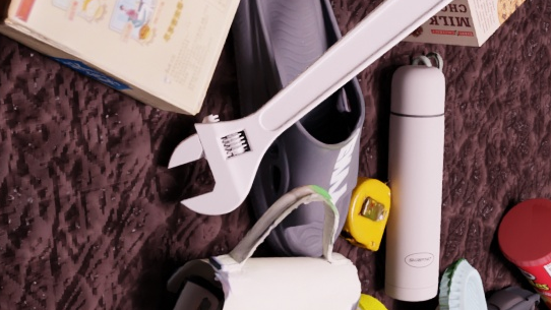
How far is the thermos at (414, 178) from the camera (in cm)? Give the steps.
Edge pixels: (418, 55), (412, 302)
True span across the view ~ 23.7 cm
Apparent span = sqrt((418 - 412)**2 + (302 - 55)**2) = 247 px
Focal length ~ 930 px
Distance from the camera = focal length * true span / apparent span = 930 * 23.7 / 247 = 89.2 cm
